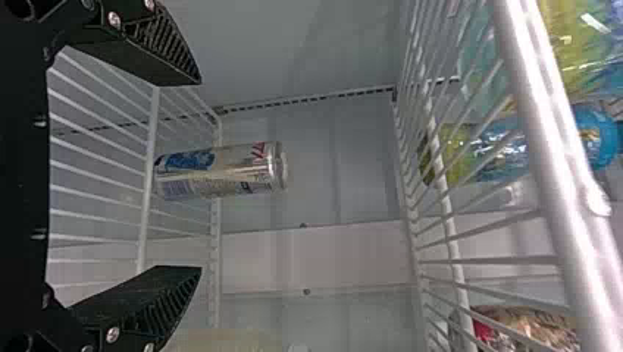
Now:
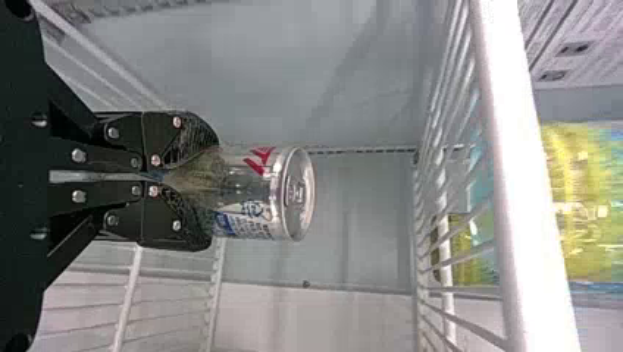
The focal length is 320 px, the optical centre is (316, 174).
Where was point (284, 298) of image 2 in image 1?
[284, 239]
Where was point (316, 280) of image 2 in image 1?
[312, 222]
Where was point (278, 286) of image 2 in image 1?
[277, 230]
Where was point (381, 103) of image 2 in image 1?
[361, 37]
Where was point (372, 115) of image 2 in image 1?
[353, 52]
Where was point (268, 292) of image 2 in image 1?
[268, 236]
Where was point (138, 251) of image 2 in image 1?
[147, 192]
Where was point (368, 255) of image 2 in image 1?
[358, 192]
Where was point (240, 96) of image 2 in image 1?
[228, 39]
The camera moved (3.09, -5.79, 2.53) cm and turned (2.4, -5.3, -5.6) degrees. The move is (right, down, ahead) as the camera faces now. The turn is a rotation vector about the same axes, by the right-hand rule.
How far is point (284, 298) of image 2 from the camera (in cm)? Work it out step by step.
In image 1: (284, 239)
Lens distortion: small
With the camera's turn undone = (284, 239) rotated by (-2.4, 5.3, 5.6) degrees = (307, 251)
Disparity in y = 251 − 298 = -47 px
Pixels from centre = 251 − 174 = 77 px
Depth = (focal length × move down − pixels from centre × move ahead) ÷ disparity = (320 × (-5.79) − 77 × 2.53) ÷ (-47) = (-1852.8 − 194.81) ÷ (-47) = -2047.61 ÷ (-47) = 43.6 cm
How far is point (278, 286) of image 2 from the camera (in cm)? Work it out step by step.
In image 1: (277, 230)
Lens distortion: small
With the camera's turn undone = (277, 230) rotated by (-2.4, 5.3, 5.6) degrees = (301, 241)
Disparity in y = 241 − 286 = -45 px
Pixels from centre = 241 − 174 = 67 px
Depth = (focal length × move down − pixels from centre × move ahead) ÷ disparity = (320 × (-5.79) − 67 × 2.53) ÷ (-45) = (-1852.8 − 169.51) ÷ (-45) = -2022.31 ÷ (-45) = 44.9 cm
